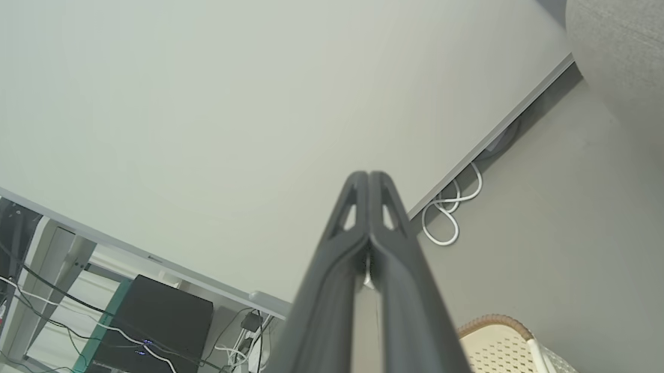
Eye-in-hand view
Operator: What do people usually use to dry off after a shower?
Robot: A towel
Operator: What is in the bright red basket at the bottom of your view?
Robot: The basket is cream, not red.
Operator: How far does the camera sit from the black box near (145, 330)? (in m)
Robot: 1.864
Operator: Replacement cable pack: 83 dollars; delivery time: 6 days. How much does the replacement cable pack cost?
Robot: 83 dollars
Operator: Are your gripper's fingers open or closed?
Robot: Closed, with the tips together.
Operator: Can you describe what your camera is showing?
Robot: A gripper points toward a floor beside a large white tabletop, with loose cables, a black box-like object, a cream perforated basket and a grey rounded surface around it.
